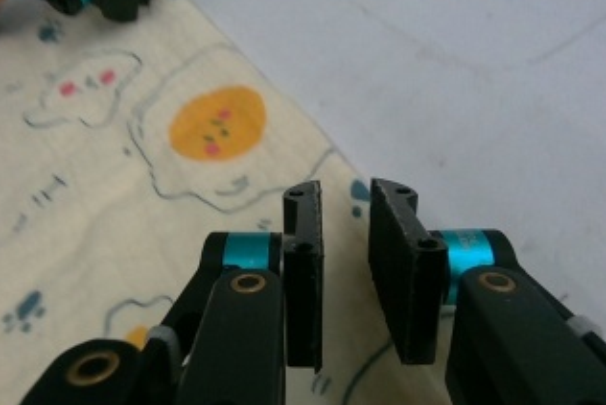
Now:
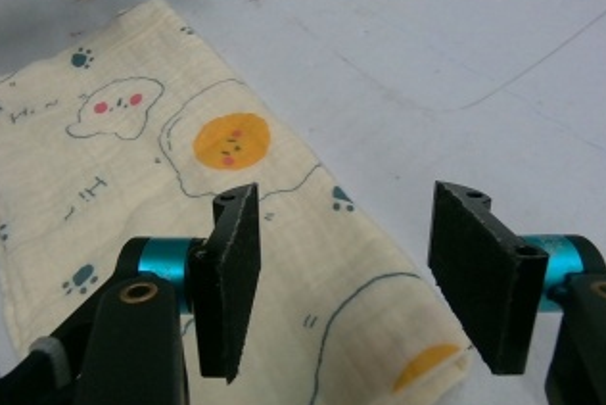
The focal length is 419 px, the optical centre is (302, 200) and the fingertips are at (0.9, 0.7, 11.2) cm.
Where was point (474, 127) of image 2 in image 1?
[549, 87]
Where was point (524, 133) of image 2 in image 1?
out of view
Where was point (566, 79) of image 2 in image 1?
out of view
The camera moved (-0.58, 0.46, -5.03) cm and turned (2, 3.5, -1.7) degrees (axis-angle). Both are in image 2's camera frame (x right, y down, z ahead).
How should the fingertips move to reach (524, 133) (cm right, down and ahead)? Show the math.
In image 1: out of view, so can't triangulate
Depth by eye ≈ 17.8 cm
Right of the camera = (x - centre x) * depth / focal length = (524 - 302) * 17.8 / 419 = 9.4 cm
Down from the camera = (y - centre y) * depth / focal length = (133 - 200) * 17.8 / 419 = -2.8 cm
Offset = (right, down, depth) - fingertips = (9.4, -2.8, 17.8) - (0.9, 0.7, 11.2) = (8.5, -3.5, 6.6) cm
Between the fingers? no
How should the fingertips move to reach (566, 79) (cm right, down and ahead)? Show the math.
In image 1: out of view, so can't triangulate
Depth by eye ≈ 18.9 cm
Right of the camera ≈ 12.1 cm
Down from the camera ≈ -5.5 cm
Offset = (right, down, depth) - fingertips = (12.1, -5.5, 18.9) - (0.9, 0.7, 11.2) = (11.2, -6.2, 7.7) cm
Between the fingers? no
